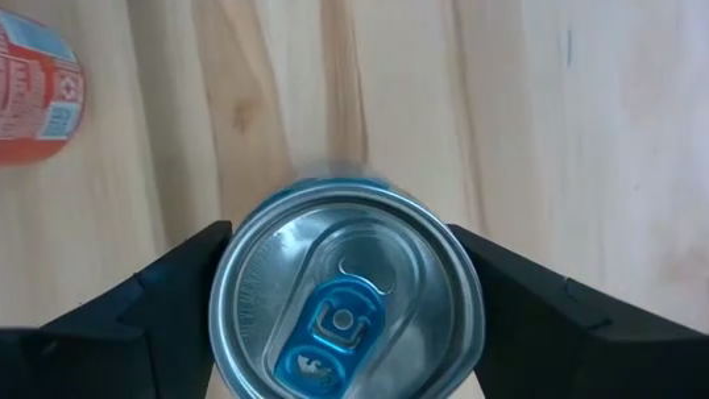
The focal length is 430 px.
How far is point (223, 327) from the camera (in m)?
0.078
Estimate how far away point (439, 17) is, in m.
0.226
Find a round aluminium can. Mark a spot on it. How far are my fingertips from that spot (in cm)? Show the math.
Where the fingertips would meet: at (335, 240), depth ≈ 11.0 cm
Round aluminium can: at (347, 299), depth ≈ 7.9 cm
Forward = object depth - fingertip depth = 7.9 - 11.0 = -3.1 cm
Right of the fingertips ≈ -0.1 cm
Down from the fingertips ≈ 0.6 cm
Straight-line distance = sqrt(forward^2 + right^2 + down^2) = sqrt((-3.1)^2 + (-0.1)^2 + 0.6^2) = 3.2 cm
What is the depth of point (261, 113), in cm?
23.8
